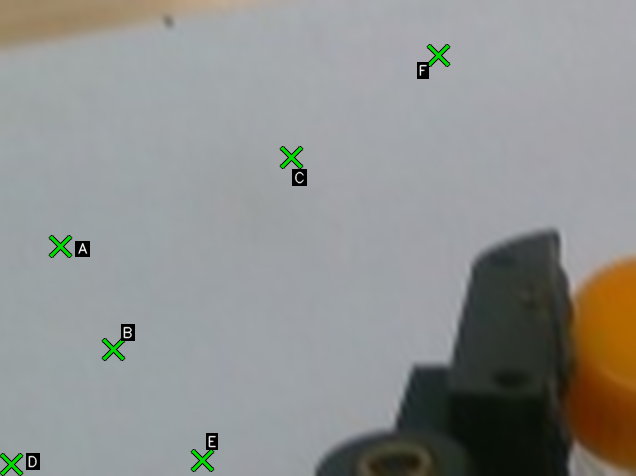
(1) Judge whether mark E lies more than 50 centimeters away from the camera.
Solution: no
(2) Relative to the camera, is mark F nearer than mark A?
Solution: no
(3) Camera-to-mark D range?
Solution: approx. 25.3 centimeters
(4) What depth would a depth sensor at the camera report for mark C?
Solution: approx. 34.1 centimeters
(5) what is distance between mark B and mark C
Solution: approx. 9.6 centimeters
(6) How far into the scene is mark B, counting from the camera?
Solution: approx. 28.0 centimeters
